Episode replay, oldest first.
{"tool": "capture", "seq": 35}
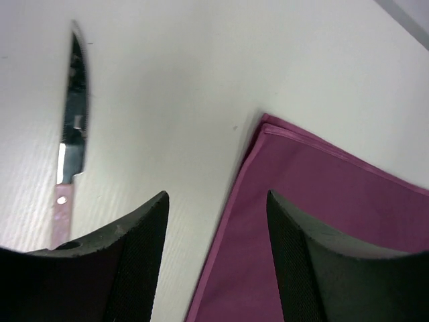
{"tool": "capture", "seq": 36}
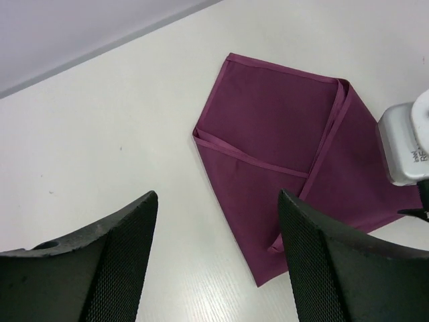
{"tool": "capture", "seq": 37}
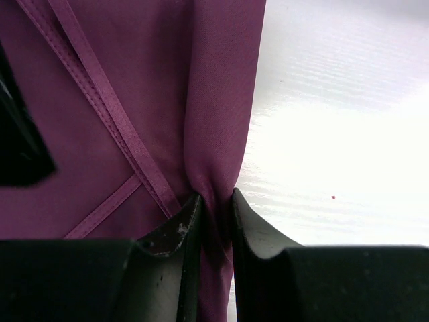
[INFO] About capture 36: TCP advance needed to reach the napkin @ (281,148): 0.178 m
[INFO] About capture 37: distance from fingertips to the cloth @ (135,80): 0.081 m
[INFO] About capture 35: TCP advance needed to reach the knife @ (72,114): 0.073 m
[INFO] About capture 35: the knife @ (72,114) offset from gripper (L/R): left 0.109 m
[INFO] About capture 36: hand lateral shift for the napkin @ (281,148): right 0.095 m
